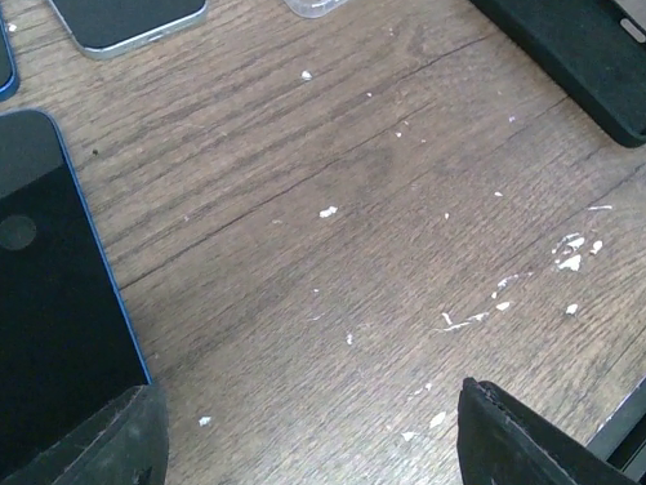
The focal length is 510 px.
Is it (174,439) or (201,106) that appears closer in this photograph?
(174,439)

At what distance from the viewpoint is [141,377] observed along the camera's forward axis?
194 mm

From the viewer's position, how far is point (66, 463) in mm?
63

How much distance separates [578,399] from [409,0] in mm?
236

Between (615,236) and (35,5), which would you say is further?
(615,236)

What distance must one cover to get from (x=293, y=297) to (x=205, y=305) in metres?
0.04

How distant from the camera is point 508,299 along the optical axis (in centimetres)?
24.9

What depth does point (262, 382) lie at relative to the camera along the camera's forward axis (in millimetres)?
210

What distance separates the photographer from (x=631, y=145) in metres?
0.30

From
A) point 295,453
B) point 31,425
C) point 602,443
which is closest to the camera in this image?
point 31,425

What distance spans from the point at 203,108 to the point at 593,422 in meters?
0.24

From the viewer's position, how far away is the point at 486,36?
30.4 centimetres

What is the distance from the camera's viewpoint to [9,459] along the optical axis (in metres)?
0.17

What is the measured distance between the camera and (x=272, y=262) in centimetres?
22.8

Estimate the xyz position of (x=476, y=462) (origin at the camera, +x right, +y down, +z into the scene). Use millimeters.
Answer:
(26, 37, 87)

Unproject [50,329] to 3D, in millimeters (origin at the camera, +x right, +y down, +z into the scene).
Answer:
(-105, 33, 191)

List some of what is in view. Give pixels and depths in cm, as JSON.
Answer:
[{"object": "blue-edged phone", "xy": [8, 303], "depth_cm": 19.0}]

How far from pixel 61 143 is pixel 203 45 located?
0.294ft
